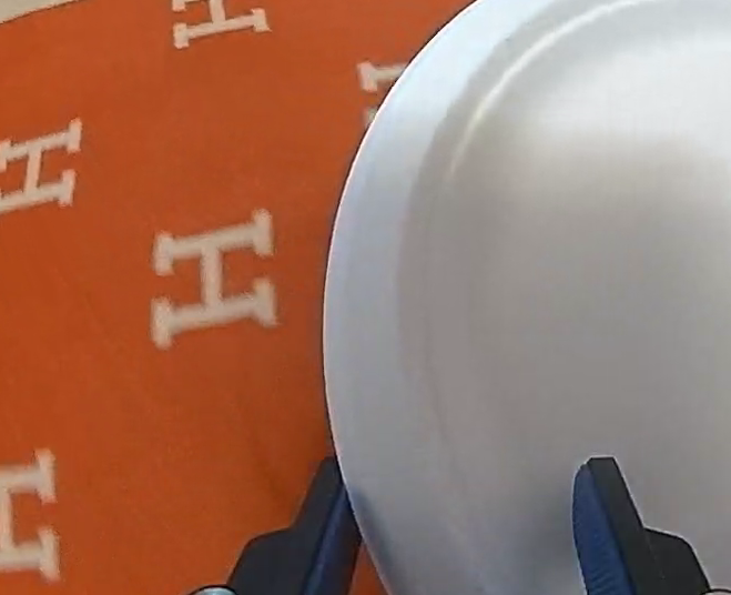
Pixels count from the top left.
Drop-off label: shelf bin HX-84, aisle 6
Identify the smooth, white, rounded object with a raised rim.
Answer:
It is an empty white plate.
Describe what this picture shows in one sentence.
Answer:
A gripper with dark blue and black fingers is positioned at an empty white plate resting on an orange surface patterned with pale letter H's.
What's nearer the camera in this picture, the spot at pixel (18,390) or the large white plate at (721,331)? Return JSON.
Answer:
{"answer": "large white plate at (721,331)"}
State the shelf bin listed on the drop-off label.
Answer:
Shelf bin HX-84
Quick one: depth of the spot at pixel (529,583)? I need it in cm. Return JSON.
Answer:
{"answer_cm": 11.6}
